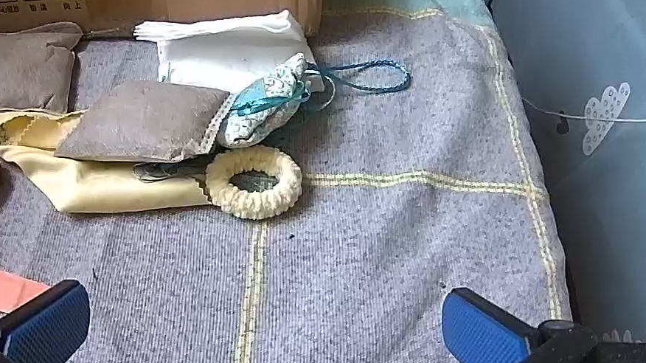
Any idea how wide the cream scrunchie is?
0.046 m

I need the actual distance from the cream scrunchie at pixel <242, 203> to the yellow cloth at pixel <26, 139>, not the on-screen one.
0.129 m

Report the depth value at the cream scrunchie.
0.262 m

